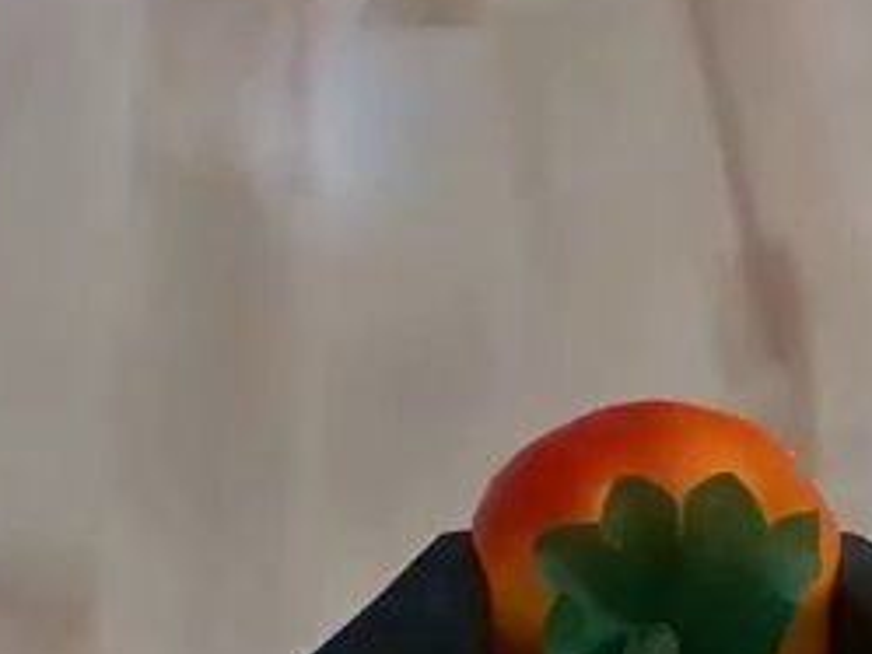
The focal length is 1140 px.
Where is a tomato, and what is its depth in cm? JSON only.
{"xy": [653, 631], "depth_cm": 9.0}
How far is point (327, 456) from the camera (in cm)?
24.1
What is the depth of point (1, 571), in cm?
22.5
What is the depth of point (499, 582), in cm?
9.4
